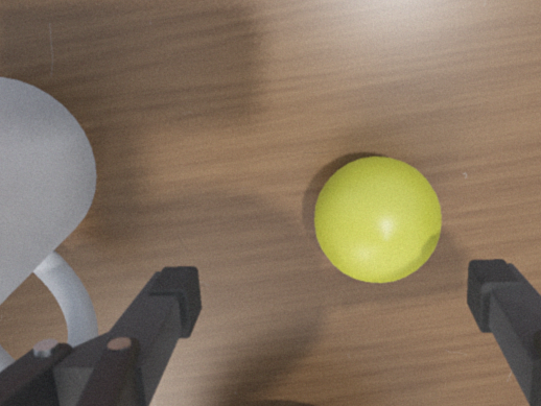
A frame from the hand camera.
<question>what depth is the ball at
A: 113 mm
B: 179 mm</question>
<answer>B: 179 mm</answer>
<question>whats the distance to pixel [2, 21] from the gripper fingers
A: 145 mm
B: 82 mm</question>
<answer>A: 145 mm</answer>
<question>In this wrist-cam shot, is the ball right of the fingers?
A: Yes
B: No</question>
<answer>A: Yes</answer>
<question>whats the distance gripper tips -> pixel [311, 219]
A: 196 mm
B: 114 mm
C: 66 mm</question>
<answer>C: 66 mm</answer>
